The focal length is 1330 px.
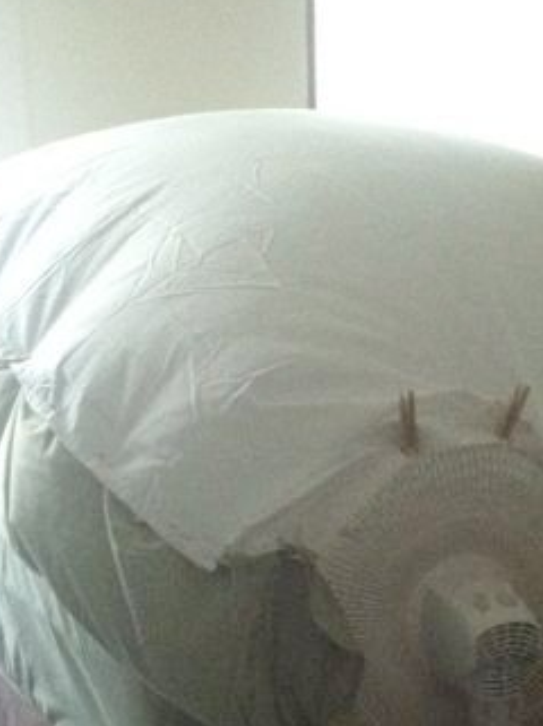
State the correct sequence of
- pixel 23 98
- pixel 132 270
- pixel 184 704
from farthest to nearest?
1. pixel 23 98
2. pixel 132 270
3. pixel 184 704

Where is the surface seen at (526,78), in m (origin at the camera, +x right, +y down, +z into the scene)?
(0.80, -0.89, 4.21)

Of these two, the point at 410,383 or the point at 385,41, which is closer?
the point at 410,383

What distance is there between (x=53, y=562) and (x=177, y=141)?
0.70m

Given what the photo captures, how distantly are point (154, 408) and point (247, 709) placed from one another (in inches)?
12.2

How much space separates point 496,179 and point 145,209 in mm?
471

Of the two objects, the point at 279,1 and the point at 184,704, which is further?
the point at 279,1

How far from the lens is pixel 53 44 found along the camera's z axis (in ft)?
11.9

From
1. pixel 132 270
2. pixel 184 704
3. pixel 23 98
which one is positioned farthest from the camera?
pixel 23 98

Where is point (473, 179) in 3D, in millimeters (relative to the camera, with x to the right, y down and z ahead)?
(266, -240, 1762)

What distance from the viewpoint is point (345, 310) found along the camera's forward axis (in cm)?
143

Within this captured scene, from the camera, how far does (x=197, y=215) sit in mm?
1590

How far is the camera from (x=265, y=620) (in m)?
1.24

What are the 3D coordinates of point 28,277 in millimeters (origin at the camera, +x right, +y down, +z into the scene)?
(-295, -103, 1676)

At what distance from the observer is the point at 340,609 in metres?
1.18

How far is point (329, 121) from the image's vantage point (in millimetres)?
2047

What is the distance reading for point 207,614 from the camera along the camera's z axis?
1.24 metres

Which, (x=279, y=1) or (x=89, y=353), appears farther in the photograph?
(x=279, y=1)

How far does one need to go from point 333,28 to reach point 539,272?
2.52 m

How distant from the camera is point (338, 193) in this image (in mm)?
1643

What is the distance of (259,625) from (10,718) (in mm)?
797

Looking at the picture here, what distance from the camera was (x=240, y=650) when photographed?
48.7 inches

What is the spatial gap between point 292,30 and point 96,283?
247cm
